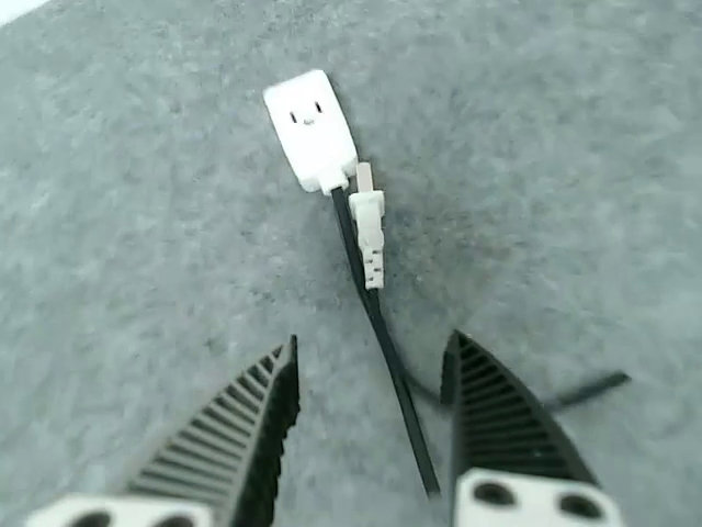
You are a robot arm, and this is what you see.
closer to viewer pixel 35,260 vs the white plug located at 371,235:
The white plug located at 371,235
further back: pixel 478,410 or pixel 522,499:
Pixel 478,410
proximity winner pixel 165,316 vs pixel 476,360:
Pixel 476,360
distance camera to pixel 637,209:
0.21 metres
pixel 143,93 distance to camera:
0.26 metres
